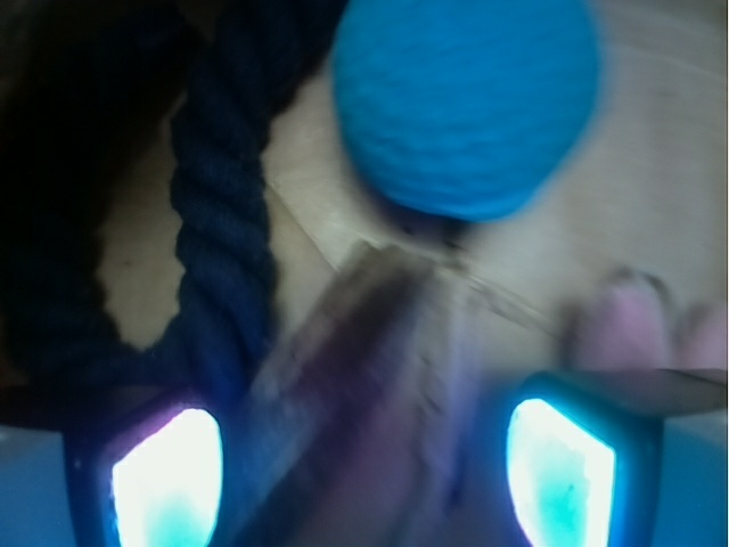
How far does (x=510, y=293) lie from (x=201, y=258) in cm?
6.0

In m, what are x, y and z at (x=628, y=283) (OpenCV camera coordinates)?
(0.057, 0.001, 0.073)

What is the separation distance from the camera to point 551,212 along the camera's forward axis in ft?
0.25

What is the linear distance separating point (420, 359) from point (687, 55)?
0.09 m

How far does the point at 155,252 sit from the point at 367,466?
0.200 ft

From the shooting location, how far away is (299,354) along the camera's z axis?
72mm

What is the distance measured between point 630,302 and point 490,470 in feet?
0.14

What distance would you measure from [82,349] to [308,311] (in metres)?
0.04

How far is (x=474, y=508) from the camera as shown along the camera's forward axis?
0.07m

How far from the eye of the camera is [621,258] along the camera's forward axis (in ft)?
0.24

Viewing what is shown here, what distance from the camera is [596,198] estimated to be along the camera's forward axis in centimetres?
7.5

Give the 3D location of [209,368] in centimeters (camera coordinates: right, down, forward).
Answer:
(-2.5, 1.6, 6.7)

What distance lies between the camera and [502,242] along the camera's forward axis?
2.99 inches

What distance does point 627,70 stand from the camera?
0.245 feet

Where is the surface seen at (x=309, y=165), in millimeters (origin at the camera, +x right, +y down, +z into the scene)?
(-8, -23, 77)

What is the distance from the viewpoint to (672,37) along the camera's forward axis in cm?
7.3

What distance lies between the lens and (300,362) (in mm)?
72
